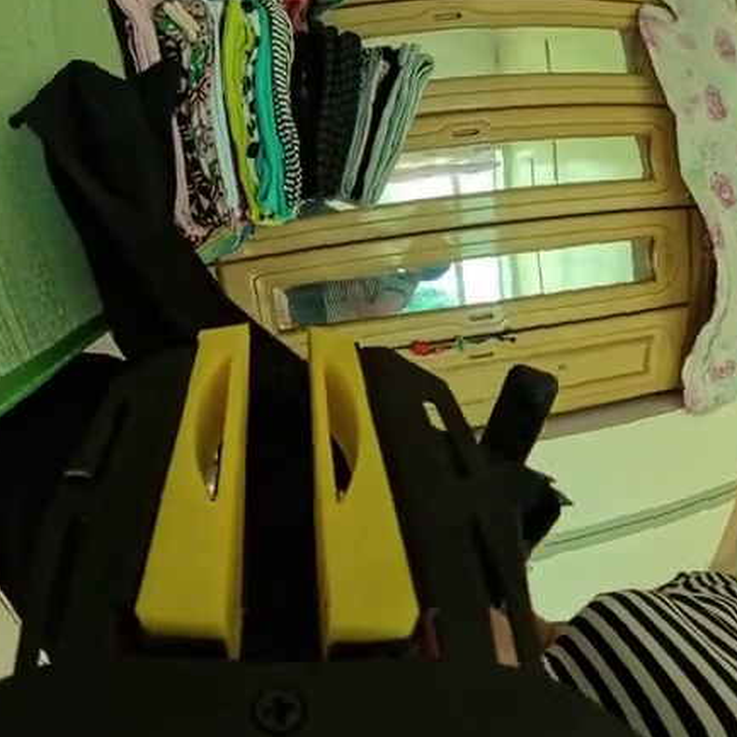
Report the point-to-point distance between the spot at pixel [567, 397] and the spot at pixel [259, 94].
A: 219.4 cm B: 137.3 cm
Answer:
A
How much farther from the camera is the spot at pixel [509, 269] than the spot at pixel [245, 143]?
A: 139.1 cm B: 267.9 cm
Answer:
A
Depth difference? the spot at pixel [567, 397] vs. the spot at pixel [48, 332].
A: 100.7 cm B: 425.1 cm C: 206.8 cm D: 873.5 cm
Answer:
C
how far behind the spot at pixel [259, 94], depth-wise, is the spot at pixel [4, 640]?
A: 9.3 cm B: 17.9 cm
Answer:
B
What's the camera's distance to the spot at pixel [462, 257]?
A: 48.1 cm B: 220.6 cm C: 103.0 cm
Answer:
B
